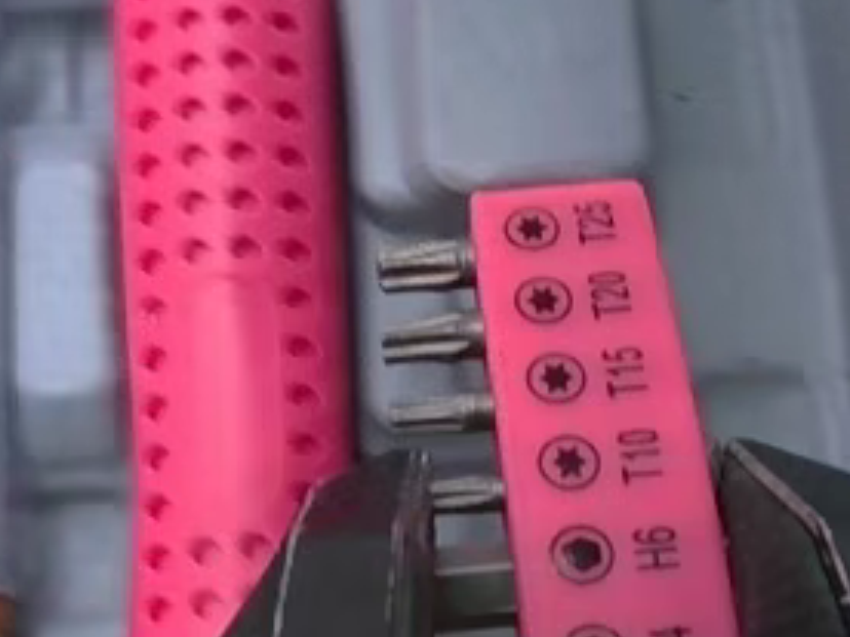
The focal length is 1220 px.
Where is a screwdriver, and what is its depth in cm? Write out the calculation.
Pixel: (232, 207)
Edge pixels: (122, 238), (344, 236)
Apparent size = sqrt((344 - 122)^2 + (238 - 236)^2) = 222 px
Real size: about 2.0 cm
Depth = focal length * real size / apparent size = 1220 * 2.0 / 222 = 11.0 cm
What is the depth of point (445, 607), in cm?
9.3
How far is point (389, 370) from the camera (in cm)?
11.2
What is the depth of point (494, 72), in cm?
11.2
